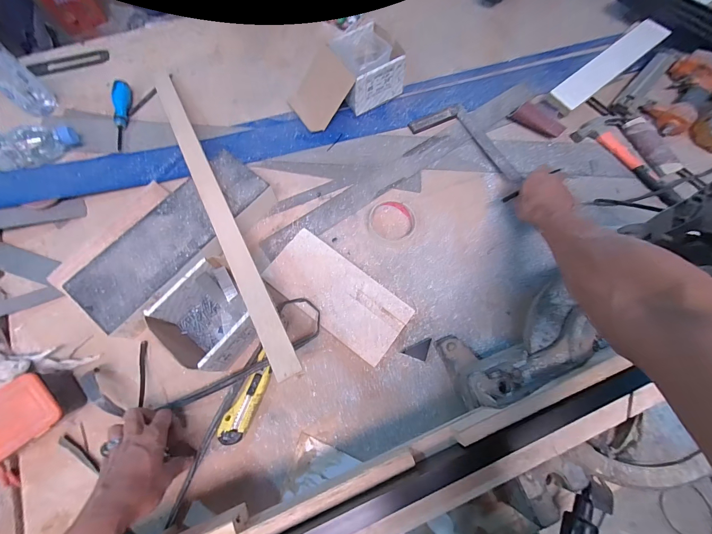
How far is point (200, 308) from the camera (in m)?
0.464
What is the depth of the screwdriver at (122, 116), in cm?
65.7
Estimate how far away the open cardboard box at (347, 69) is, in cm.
65.9
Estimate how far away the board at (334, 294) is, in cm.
55.5
